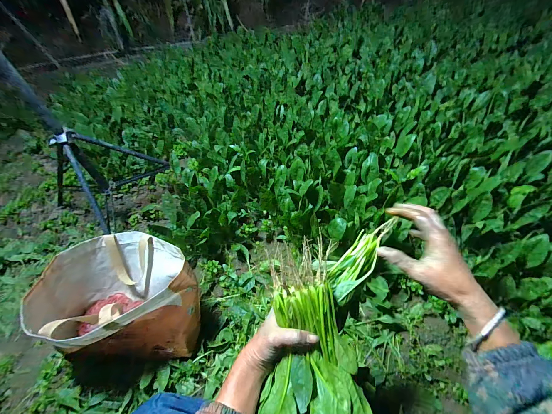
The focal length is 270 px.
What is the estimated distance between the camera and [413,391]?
0.653m

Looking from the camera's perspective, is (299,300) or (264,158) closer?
(299,300)

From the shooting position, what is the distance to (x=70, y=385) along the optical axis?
676 millimetres

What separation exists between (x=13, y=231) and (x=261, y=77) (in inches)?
49.59

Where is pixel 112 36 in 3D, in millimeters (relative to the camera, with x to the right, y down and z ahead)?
(-1281, -1337, 2104)

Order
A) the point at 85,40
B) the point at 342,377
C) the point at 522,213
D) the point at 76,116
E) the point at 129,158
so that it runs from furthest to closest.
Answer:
1. the point at 85,40
2. the point at 76,116
3. the point at 129,158
4. the point at 522,213
5. the point at 342,377

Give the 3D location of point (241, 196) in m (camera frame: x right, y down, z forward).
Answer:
(-0.121, -0.037, 0.931)

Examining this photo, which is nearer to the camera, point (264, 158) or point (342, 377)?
point (342, 377)

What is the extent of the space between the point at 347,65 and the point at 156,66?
1.185 m

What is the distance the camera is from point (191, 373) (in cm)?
67.7

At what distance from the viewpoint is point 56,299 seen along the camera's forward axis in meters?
0.675

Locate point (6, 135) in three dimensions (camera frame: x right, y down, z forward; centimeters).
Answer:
(-156.5, -41.6, 155.6)

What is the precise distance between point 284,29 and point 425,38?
3.112 feet

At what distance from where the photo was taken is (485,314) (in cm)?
30.8

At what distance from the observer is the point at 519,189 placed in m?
0.789

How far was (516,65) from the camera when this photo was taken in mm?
1199

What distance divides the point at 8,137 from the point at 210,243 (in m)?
1.638

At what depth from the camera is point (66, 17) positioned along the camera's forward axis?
1919 millimetres

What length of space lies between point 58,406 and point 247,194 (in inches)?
29.22

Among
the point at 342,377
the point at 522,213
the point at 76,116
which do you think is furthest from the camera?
the point at 76,116

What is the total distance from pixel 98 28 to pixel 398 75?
2.192 meters

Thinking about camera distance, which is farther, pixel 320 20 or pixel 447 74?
pixel 320 20

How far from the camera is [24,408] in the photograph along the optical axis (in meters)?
0.648
